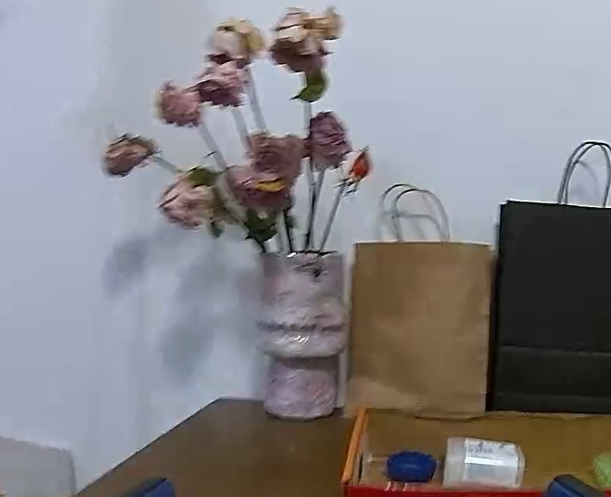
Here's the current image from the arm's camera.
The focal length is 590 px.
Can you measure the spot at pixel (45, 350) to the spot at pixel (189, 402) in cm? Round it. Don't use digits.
thirty-three centimetres

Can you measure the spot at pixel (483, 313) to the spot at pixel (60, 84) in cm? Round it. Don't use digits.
eighty-nine centimetres

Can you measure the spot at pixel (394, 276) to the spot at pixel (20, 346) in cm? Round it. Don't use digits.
seventy-six centimetres

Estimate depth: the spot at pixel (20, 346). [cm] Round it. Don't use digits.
one hundred nine centimetres

